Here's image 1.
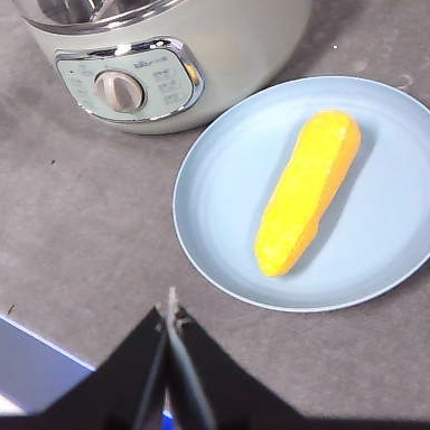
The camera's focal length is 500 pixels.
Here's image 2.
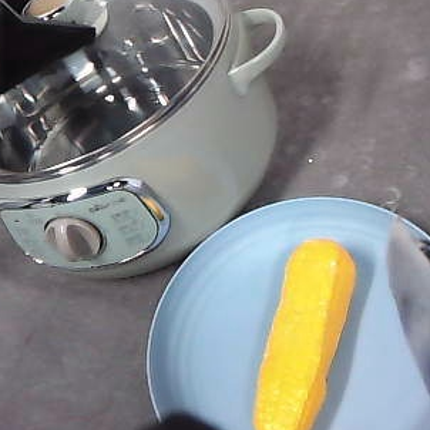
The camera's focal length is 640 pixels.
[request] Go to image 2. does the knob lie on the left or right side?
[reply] Left.
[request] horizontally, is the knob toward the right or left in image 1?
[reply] Left.
